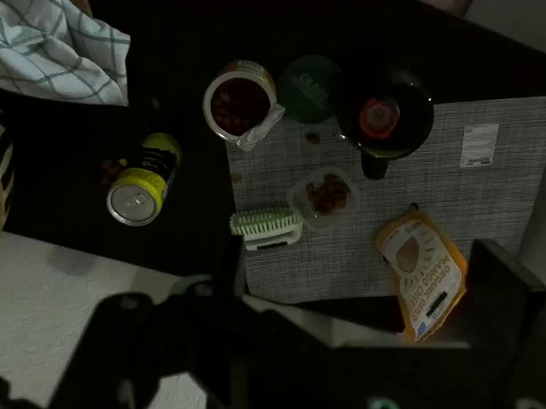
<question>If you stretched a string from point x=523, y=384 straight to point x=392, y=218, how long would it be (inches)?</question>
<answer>I'd say 23.0 in.</answer>
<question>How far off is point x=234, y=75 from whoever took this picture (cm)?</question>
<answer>About 46.5 cm.</answer>
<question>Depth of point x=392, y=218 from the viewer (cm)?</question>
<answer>64.0 cm or so.</answer>
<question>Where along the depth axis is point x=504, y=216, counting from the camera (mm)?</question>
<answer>638 mm or so.</answer>
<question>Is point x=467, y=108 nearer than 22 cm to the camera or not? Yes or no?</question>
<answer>No.</answer>
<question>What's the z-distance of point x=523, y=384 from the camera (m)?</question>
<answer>Its depth is about 0.073 m.</answer>
